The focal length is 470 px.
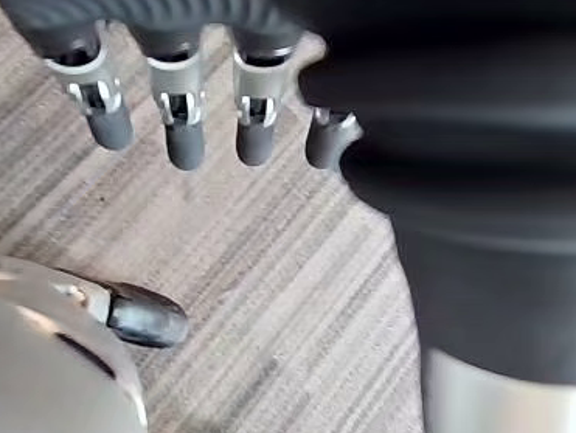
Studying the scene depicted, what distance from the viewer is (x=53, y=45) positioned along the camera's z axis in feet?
0.362

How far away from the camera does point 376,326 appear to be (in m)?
0.692

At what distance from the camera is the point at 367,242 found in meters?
0.695

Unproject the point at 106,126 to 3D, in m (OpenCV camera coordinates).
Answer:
(-0.084, -0.042, 0.211)

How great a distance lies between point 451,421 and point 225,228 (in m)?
0.549

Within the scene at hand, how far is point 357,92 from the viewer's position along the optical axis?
0.207 feet

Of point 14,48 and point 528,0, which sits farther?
point 14,48

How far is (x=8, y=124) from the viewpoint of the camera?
0.518 metres

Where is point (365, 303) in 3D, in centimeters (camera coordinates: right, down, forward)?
(10.9, 12.5, 68.7)

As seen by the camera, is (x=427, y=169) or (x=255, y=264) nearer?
(x=427, y=169)

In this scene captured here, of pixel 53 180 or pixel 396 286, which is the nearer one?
pixel 53 180

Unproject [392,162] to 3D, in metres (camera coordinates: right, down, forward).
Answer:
(0.014, -0.007, 0.065)

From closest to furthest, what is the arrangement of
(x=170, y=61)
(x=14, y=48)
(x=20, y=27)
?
(x=20, y=27) < (x=170, y=61) < (x=14, y=48)

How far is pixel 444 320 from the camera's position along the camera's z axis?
6.6 cm

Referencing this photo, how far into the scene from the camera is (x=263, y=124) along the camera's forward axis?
17.6 centimetres

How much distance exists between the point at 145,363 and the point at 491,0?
0.582 metres

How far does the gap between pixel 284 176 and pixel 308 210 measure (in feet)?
0.190

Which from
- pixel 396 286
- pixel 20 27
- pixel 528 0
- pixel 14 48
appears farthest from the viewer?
pixel 396 286

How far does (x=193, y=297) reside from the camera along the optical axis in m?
0.587

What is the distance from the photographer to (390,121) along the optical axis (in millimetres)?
62

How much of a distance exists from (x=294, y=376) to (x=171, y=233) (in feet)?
0.830

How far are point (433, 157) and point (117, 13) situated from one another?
0.214ft

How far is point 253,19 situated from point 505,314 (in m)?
0.070
